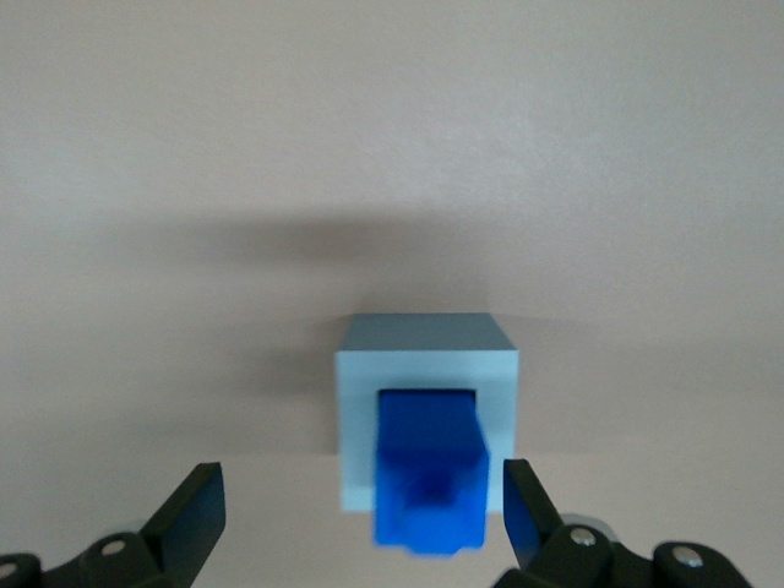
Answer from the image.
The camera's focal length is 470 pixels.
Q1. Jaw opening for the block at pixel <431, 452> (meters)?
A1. I'd say 0.044 meters.

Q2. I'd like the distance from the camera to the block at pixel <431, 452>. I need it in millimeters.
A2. Maybe 188 millimeters.

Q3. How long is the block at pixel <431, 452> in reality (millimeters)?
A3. close to 76 millimeters

